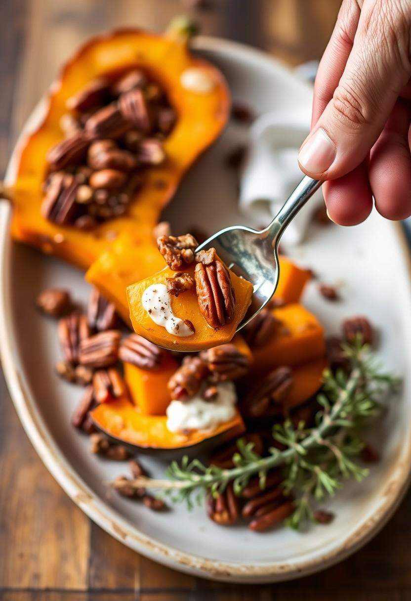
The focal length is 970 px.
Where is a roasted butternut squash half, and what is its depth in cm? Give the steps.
Location: (127, 147)
Edges: (36, 245), (186, 44)
Apparent size = √((186 − 36)² + (245 − 44)²) = 251 px
Real size ≈ 13.1 cm
Depth = focal length × real size ÷ apparent size = 970 × 13.1 ÷ 251 = 50.6 cm
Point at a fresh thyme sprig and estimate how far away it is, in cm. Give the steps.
Location: (300, 444)
Edges: (175, 501), (395, 384)
Apparent size = √((395 − 175)² + (501 − 384)²) = 249 px
Real size ≈ 11.6 cm
Depth = focal length × real size ÷ apparent size = 970 × 11.6 ÷ 249 = 45.2 cm
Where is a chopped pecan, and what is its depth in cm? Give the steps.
Location: (214, 293)
Edges: (209, 264), (221, 325)
Apparent size = √((221 − 209)² + (325 − 264)²) = 62 px
Real size ≈ 2.5 cm
Depth = focal length × real size ÷ apparent size = 970 × 2.5 ÷ 62 = 39.1 cm
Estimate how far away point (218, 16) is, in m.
0.586
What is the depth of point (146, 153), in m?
0.502
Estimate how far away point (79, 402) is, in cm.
47.4
